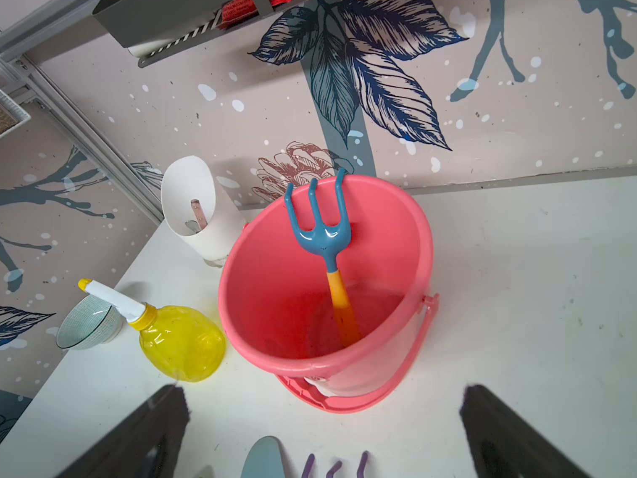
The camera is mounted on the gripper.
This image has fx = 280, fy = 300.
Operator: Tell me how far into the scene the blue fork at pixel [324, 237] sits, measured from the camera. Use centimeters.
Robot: 33.4 centimeters.
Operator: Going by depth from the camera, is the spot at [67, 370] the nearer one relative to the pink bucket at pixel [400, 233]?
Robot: No.
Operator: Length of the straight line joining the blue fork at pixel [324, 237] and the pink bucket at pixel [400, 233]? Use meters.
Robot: 0.087 meters.
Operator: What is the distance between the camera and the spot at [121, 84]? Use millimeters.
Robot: 579 millimeters.
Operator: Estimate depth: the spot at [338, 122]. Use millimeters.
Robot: 531 millimeters.
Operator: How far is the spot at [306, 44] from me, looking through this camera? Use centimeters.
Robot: 45.2 centimeters.
